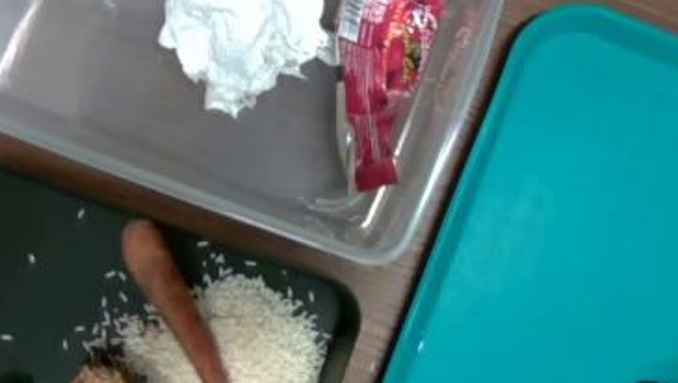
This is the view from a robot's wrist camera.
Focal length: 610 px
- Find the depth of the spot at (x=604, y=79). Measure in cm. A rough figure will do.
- Roughly 40 cm from the viewpoint.
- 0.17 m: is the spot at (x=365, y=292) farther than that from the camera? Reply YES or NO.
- YES.
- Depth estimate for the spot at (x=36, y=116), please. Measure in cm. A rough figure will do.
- Somewhere near 38 cm.
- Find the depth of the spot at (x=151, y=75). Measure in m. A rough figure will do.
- Estimated at 0.38 m.
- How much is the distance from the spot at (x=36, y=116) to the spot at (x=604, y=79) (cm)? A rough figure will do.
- The distance is about 37 cm.
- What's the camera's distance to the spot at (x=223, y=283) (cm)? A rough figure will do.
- 38 cm.
